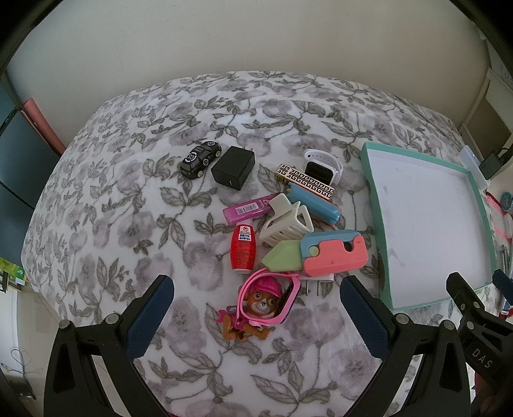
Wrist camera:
Would taping a card over the right half of the image leave the floral bed cover @ 129,224 mostly uncovered?

yes

Suppose you trimmed away the right half of the picture. Would most of the floral bed cover @ 129,224 remain?

yes

